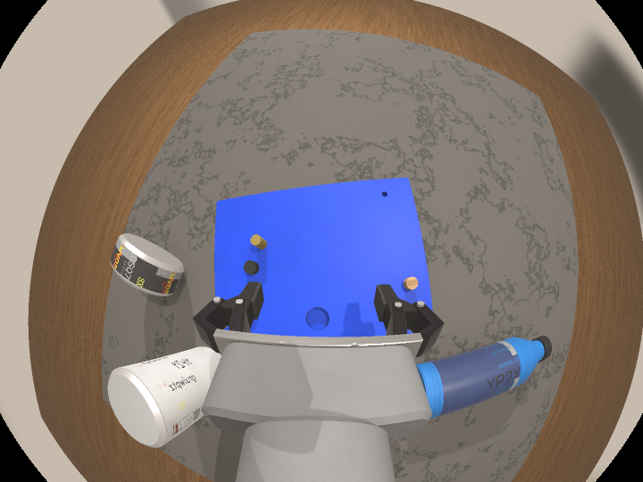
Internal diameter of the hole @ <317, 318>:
2cm
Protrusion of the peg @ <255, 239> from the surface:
2cm
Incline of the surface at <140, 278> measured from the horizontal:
46°
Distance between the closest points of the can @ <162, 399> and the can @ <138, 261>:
6cm
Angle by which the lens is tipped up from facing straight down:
14°
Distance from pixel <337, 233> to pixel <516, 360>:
22cm
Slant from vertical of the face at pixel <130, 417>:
90°
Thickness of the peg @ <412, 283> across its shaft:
1cm
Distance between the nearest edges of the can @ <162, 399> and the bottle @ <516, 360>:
18cm
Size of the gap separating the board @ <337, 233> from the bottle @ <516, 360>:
2cm
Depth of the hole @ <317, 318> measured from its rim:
1cm
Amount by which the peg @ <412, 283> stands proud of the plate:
1cm
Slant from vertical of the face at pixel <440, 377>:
44°
